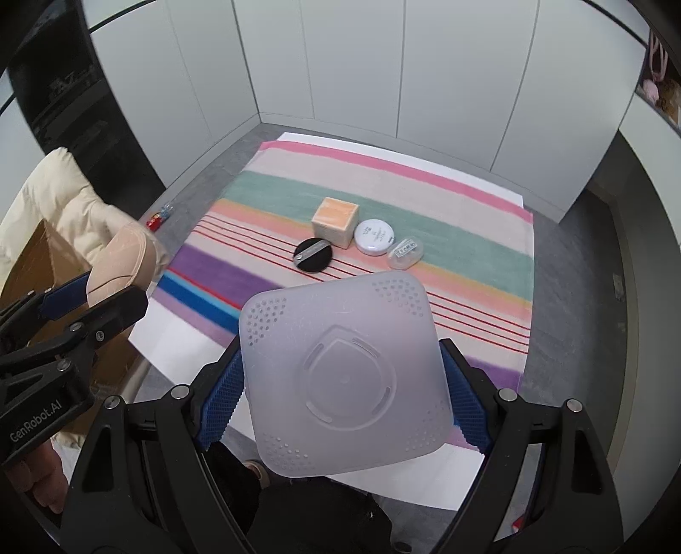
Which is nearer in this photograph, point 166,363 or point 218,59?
point 166,363

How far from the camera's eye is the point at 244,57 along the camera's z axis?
1.03 m

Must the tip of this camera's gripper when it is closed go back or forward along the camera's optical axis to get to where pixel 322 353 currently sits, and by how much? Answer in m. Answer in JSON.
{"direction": "back", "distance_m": 0.032}

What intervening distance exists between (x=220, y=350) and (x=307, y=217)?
23.9cm

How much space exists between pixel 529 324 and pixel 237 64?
1652mm

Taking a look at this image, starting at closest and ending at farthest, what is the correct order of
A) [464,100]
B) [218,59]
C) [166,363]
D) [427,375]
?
[427,375]
[166,363]
[464,100]
[218,59]

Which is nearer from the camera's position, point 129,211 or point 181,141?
point 129,211

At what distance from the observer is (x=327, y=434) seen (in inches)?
3.42

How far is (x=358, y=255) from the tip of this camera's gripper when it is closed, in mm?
250

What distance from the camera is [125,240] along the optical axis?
0.397 feet

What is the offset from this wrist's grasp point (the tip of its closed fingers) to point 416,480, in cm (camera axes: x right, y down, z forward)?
(8.6, 20.5, 9.0)

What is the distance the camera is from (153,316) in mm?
335

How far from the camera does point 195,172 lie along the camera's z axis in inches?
47.58

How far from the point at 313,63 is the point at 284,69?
193mm

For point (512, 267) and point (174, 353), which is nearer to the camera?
point (174, 353)

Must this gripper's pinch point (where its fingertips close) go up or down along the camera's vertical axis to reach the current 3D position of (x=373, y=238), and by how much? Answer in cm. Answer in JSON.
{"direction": "up", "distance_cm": 7.9}

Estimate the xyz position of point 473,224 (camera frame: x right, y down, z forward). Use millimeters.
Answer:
(218, -73, 391)

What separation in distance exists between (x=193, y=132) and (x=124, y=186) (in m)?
0.45

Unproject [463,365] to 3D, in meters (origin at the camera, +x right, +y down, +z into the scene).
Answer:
(0.046, 0.036, 0.087)

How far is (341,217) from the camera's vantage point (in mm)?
348

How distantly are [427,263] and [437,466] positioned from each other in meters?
0.27

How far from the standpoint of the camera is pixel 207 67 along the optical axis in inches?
35.19

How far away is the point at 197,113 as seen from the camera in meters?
1.02

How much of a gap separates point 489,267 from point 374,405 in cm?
33.9

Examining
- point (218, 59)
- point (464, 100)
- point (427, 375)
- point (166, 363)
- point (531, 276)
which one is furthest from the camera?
point (218, 59)

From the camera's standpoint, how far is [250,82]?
1.20 meters

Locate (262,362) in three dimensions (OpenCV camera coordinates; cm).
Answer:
(-3.1, 3.7, 9.6)
